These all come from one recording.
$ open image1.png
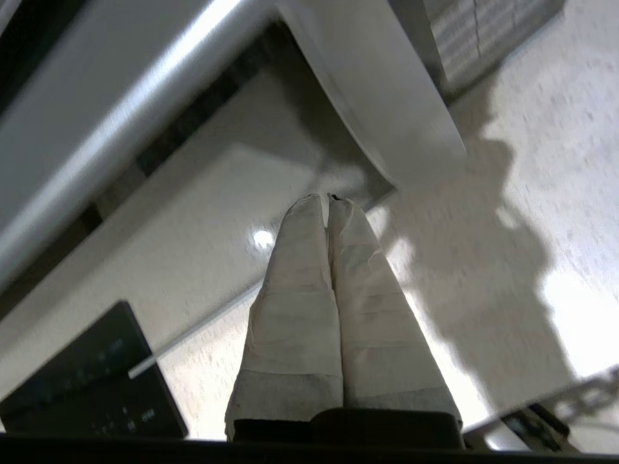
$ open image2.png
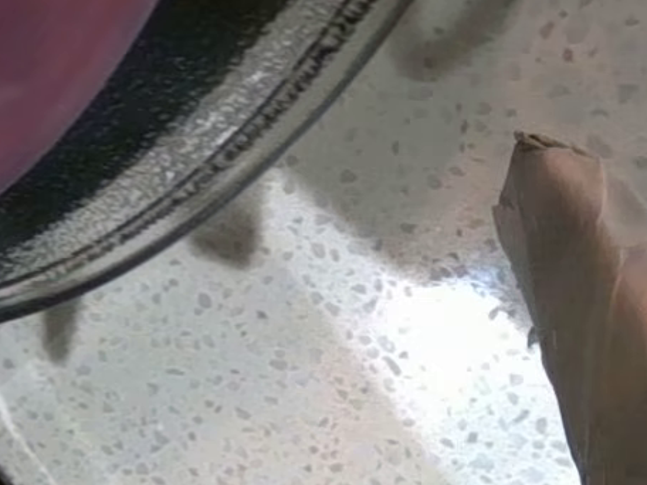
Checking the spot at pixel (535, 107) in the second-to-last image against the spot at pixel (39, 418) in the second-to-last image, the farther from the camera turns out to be the spot at pixel (39, 418) in the second-to-last image.
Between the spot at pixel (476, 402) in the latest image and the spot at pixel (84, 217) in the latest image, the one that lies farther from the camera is the spot at pixel (476, 402) in the latest image.
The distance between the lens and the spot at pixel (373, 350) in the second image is 215mm.
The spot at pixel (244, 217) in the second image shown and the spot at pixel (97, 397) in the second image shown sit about 72mm from each other.
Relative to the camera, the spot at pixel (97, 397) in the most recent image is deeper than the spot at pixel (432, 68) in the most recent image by 56mm.
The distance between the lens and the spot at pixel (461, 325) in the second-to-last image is 323mm.
